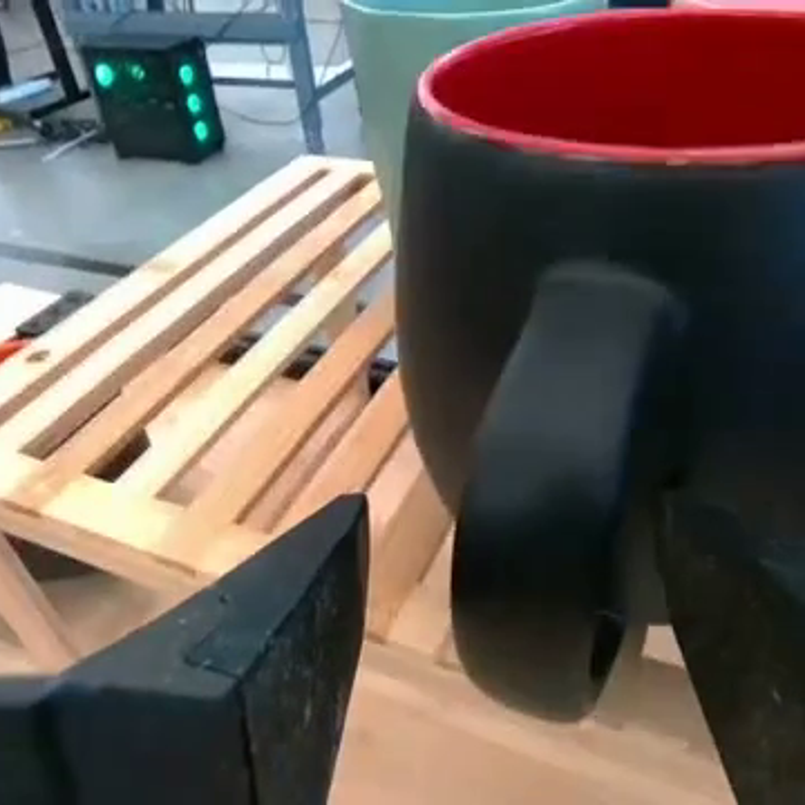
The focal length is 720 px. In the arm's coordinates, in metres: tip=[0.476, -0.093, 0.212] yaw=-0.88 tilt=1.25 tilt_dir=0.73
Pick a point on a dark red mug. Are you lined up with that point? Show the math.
Dark red mug: at (701, 336)
Where the gripper would land, going straight down: (520, 525)
Error right in the image ≈ 0.028 m
Error up in the image ≈ 0.013 m
Image right, in the arm's axes = (cos(yaw), sin(yaw)) = (cos(-0.88), sin(-0.88)) = (0.637, -0.771)
Image up, in the arm's axes = (-sin(yaw), cos(yaw)) = (0.771, 0.637)
Move = error right · image right + error up · image up = 0.028 · (0.637, -0.771) + 0.013 · (0.771, 0.637) = (0.028, -0.013) m
New position = tip + move = (0.476, -0.093) + (0.028, -0.013) = (0.504, -0.106) m
Distance to move = √(0.028² + (-0.013)²) = 0.031 m
Lined up (within 0.02 m)? 0.031 ≥ 0.02, so no
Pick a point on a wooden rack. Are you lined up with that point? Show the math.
Wooden rack: at (162, 383)
Where the gripper would land, going straight down: (520, 525)
Error right in the image ≈ -0.115 m
Error up in the image ≈ 0.118 m
Image right, in the arm's axes = (cos(yaw), sin(yaw)) = (cos(-0.88), sin(-0.88)) = (0.637, -0.771)
Image up, in the arm's axes = (-sin(yaw), cos(yaw)) = (0.771, 0.637)
Move = error right · image right + error up · image up = -0.115 · (0.637, -0.771) + 0.118 · (0.771, 0.637) = (0.018, 0.164) m
New position = tip + move = (0.476, -0.093) + (0.018, 0.164) = (0.494, 0.071) m
Distance to move = √(0.018² + 0.164²) = 0.165 m
Lined up (within 0.02 m)? 0.165 ≥ 0.02, so no
